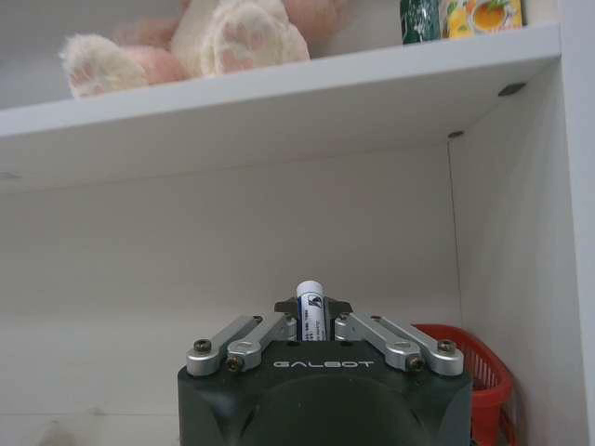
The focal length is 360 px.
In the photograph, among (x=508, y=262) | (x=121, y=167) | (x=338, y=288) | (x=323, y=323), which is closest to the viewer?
(x=323, y=323)

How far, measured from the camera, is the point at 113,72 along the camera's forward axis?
27.0 cm

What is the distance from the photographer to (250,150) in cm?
36.5

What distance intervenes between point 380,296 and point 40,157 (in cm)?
38.2

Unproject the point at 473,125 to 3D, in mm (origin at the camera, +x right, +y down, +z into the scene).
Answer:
(167, -92, 335)

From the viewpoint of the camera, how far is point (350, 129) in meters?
0.316

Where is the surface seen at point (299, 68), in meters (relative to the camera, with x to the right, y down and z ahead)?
(0.004, -0.093, 0.213)

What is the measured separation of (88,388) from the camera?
1.684ft

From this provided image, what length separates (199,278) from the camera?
481 millimetres

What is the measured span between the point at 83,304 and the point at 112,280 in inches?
2.31

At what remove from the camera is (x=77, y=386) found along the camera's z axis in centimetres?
51.6

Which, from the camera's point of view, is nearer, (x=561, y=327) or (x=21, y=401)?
(x=561, y=327)

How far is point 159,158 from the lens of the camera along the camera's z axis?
36.9 cm

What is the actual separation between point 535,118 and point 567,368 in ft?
0.493

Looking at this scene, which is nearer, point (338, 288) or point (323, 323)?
point (323, 323)

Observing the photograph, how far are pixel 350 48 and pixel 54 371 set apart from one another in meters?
0.597

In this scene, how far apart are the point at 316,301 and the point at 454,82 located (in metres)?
0.156

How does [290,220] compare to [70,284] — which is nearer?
[290,220]

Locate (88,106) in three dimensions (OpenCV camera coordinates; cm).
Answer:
(-13.5, -7.8, 23.7)

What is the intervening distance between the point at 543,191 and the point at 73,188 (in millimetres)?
544

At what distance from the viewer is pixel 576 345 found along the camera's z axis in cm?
19.9

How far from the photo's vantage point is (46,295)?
0.521 m

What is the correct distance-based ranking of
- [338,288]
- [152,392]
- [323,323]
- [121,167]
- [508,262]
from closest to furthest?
[323,323]
[508,262]
[121,167]
[338,288]
[152,392]
